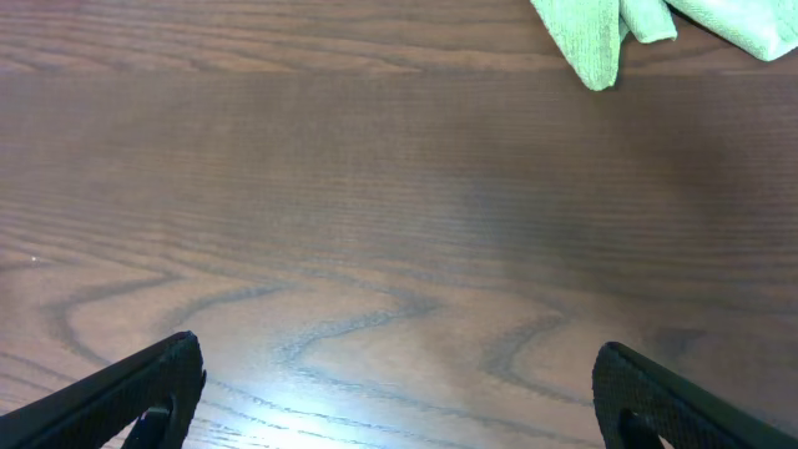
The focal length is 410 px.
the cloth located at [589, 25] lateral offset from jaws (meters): right: 0.131
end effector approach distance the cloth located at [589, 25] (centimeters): 23.4
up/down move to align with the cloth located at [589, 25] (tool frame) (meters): up: 0.080
